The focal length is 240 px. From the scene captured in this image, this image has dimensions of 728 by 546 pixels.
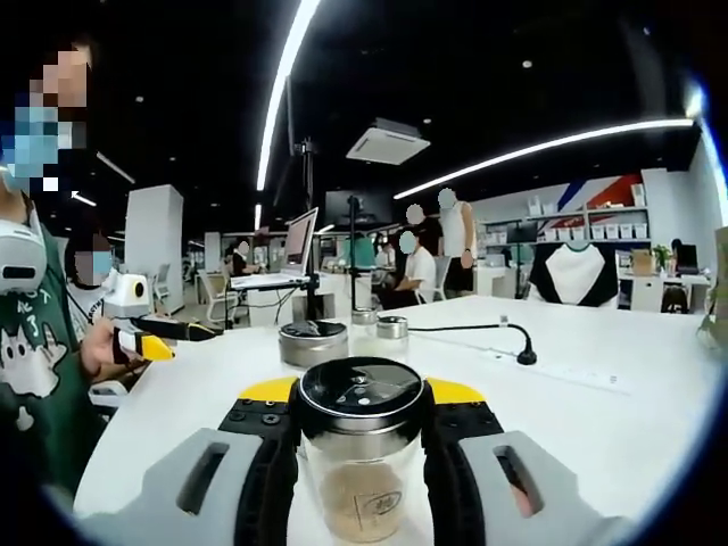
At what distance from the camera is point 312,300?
0.953 m

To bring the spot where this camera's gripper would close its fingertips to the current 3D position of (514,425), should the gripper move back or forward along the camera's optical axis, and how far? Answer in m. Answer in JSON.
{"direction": "forward", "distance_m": 0.047}

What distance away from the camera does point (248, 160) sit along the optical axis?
3.315 metres

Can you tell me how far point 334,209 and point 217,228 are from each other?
3.897m

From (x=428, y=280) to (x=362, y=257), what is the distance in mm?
708

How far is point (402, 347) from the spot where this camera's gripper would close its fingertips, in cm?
20.3

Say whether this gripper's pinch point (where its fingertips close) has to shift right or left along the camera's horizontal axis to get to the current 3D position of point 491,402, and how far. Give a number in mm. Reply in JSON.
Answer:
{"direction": "right", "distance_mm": 147}

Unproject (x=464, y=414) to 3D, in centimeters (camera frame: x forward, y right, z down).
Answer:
(6.8, 3.6, 4.9)

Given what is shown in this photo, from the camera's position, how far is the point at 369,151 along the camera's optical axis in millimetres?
3058

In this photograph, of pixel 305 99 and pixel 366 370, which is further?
pixel 305 99

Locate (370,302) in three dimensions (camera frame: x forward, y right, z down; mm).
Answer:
(2464, 94, 296)

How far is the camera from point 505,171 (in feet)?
13.019

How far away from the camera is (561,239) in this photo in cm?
344.3

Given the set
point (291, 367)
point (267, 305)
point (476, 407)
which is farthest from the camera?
point (267, 305)

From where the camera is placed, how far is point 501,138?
2749mm

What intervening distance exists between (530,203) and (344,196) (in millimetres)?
4124

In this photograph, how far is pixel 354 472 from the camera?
0.075 metres

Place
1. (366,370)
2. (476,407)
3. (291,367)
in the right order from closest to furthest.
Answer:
(476,407), (366,370), (291,367)

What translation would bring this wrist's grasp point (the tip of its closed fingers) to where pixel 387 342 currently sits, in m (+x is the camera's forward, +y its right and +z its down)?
(0.192, 0.025, 0.040)

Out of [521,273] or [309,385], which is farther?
[521,273]

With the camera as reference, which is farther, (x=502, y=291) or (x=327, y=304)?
(x=502, y=291)

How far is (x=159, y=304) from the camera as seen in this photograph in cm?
243.9

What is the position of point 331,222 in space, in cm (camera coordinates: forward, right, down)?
(215.9, -26.9, -46.4)

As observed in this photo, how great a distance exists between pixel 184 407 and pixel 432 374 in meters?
0.350

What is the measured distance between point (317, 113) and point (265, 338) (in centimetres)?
276.6

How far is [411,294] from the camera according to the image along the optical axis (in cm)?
222.2

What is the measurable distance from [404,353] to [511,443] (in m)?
0.286
